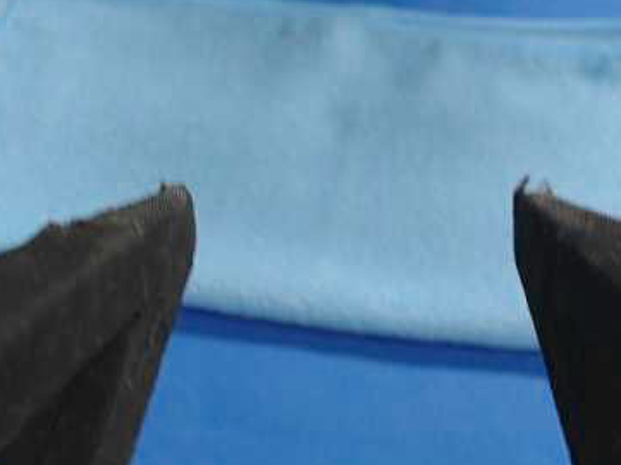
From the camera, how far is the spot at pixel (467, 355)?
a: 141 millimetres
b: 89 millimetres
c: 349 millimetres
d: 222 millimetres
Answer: c
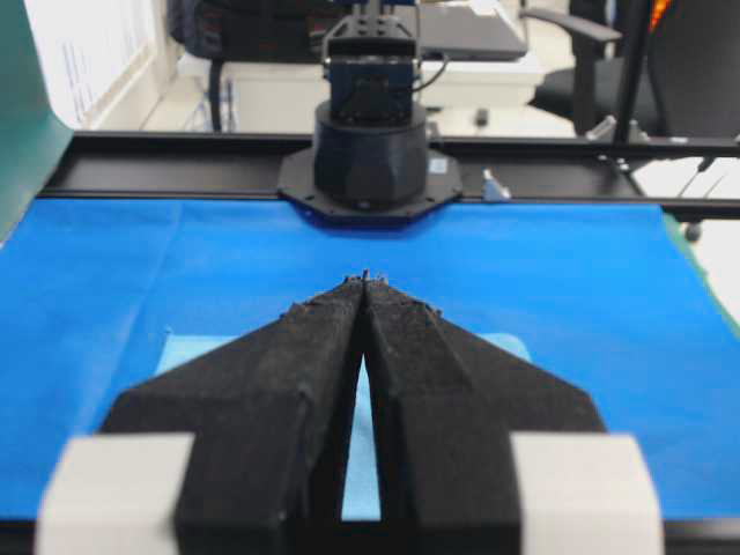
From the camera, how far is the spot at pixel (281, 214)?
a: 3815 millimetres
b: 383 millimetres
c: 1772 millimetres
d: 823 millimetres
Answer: d
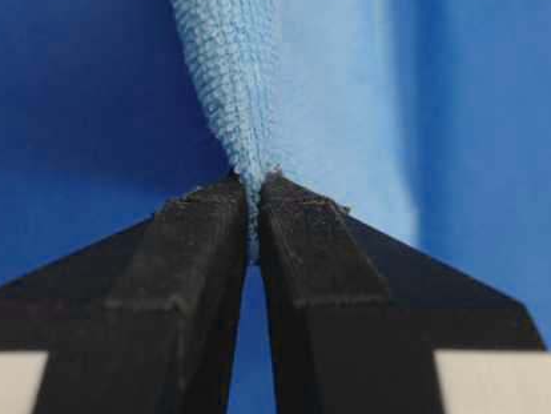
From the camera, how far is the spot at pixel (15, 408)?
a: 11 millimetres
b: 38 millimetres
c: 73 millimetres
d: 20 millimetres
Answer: c
